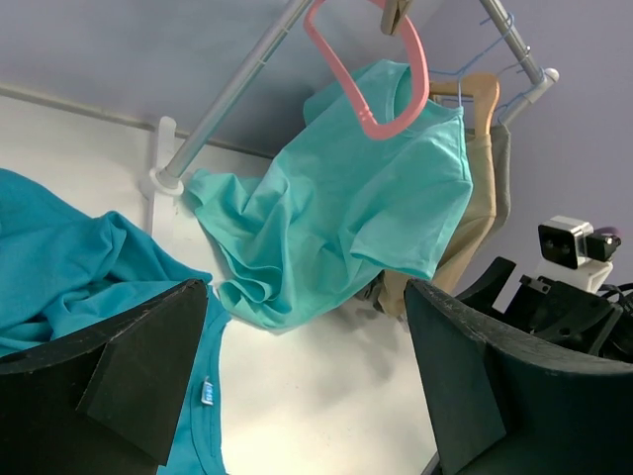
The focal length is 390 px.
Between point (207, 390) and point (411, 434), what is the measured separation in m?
0.370

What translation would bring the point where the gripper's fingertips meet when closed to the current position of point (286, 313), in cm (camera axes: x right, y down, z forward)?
(-4.2, 8.5, 41.0)

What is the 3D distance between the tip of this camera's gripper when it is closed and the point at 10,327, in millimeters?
305

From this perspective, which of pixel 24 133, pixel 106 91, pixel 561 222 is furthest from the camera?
pixel 106 91

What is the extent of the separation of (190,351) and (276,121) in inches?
32.94

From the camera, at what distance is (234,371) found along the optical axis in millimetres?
473

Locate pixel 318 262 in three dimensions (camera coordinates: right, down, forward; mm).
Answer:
(-1, 33, 651)

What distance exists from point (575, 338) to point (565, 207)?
516 mm

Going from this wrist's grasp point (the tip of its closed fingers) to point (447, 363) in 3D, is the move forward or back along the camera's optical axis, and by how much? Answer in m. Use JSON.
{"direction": "back", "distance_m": 0.047}

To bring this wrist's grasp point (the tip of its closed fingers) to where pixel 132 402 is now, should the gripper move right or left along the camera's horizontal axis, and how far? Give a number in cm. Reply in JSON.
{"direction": "left", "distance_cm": 3.9}

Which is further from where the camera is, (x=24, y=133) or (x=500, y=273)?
(x=24, y=133)

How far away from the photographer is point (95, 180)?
0.518 metres

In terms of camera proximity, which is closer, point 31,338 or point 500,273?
point 31,338

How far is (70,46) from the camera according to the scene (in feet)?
1.766

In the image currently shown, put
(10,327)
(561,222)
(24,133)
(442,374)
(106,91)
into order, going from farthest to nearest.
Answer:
(106,91) → (24,133) → (561,222) → (10,327) → (442,374)

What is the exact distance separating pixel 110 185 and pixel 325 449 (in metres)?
0.456

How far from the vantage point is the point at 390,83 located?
0.694 meters

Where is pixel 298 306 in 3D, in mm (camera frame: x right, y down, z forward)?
(-32, 96, 587)

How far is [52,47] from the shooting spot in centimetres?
52.8

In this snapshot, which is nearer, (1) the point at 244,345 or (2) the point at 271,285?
(1) the point at 244,345

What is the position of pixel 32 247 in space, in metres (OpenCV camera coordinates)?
(-0.268, 0.004, 0.357)

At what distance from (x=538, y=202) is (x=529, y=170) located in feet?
0.214

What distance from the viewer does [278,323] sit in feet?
1.836

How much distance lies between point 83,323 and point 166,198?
0.266 meters

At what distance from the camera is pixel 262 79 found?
0.778 metres

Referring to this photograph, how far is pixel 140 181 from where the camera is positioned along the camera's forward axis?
57.1cm

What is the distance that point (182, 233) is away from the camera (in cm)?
56.8
